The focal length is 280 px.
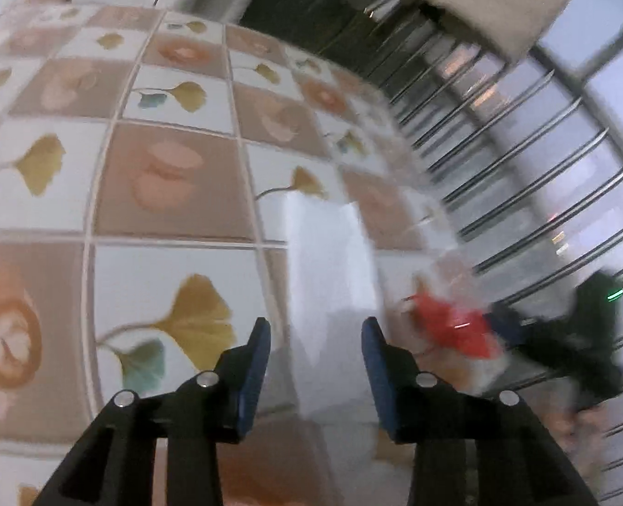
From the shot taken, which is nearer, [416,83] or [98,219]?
[98,219]

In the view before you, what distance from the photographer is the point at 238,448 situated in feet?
0.366

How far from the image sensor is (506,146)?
0.781 meters

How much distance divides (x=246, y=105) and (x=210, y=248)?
17.1cm

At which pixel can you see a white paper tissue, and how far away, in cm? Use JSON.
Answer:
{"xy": [330, 271], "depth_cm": 20.5}

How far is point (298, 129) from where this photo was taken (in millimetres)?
280

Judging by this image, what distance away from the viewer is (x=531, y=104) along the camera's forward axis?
0.658 meters

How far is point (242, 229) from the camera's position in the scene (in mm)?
180

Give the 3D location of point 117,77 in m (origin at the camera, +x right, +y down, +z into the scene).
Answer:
(-0.175, -0.161, 0.176)

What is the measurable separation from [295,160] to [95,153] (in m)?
0.170

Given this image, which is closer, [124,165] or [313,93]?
[124,165]

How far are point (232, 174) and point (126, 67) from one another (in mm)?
172

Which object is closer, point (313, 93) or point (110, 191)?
point (110, 191)

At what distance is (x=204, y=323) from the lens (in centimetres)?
13.7

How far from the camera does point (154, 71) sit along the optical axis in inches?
8.08

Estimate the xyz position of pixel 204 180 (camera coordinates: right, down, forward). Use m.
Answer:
(-0.073, -0.050, 0.181)

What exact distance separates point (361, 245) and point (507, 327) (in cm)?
17.1

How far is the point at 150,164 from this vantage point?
16.1 cm
